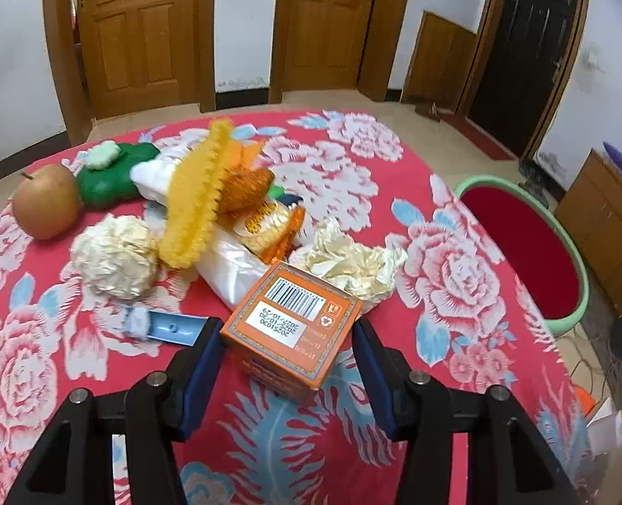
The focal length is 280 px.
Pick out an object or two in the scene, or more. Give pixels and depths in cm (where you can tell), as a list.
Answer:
- snack wrapper [268,222]: 18.5 cm
- plastic bag [236,276]: 15.6 cm
- green toy [111,176]: 20.4 cm
- red floral tablecloth [342,430]: 13.3 cm
- pear [47,202]
- barcode [295,298]: 11.5 cm

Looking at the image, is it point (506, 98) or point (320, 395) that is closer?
point (320, 395)

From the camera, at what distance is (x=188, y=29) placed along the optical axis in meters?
1.203

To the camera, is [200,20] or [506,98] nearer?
[200,20]

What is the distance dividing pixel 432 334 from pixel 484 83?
2.957m

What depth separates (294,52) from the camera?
1.668 metres

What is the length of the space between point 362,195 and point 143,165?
7.83 inches

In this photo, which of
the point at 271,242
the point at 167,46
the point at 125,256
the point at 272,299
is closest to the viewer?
the point at 272,299

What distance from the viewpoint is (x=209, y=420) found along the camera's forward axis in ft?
0.410

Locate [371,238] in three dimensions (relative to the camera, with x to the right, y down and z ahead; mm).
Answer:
(49, -12, 229)

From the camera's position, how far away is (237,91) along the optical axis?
60.51 inches

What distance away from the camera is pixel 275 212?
0.614 feet

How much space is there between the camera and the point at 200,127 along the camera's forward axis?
0.322 meters

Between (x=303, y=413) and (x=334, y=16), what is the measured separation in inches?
91.17

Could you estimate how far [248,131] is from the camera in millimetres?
322

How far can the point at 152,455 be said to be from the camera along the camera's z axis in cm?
4.4

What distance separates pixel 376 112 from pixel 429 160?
636 millimetres

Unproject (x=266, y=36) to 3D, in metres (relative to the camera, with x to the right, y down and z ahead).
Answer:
(-0.245, -1.293, 1.321)
